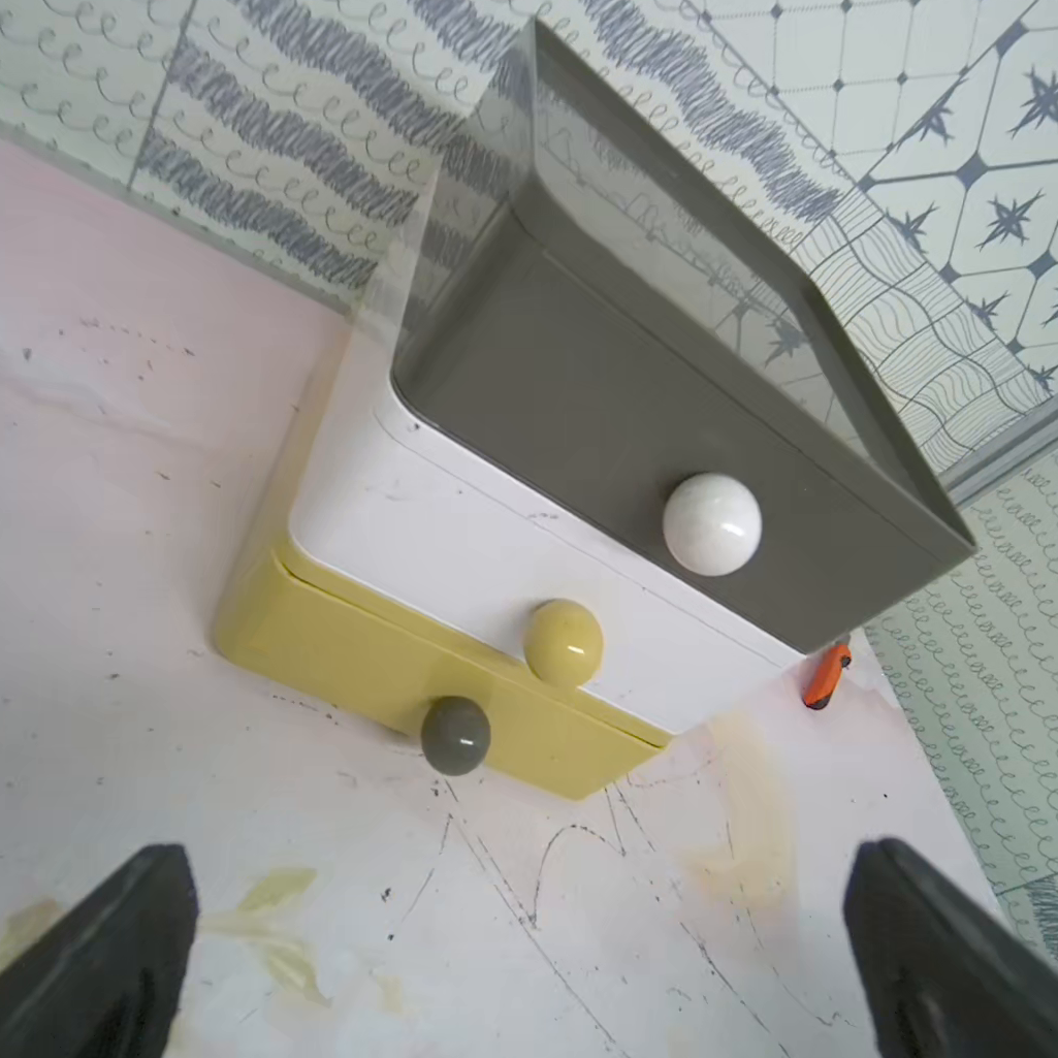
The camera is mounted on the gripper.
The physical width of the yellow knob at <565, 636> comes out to 28 millimeters.
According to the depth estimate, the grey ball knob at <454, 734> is 274 millimeters from the camera.
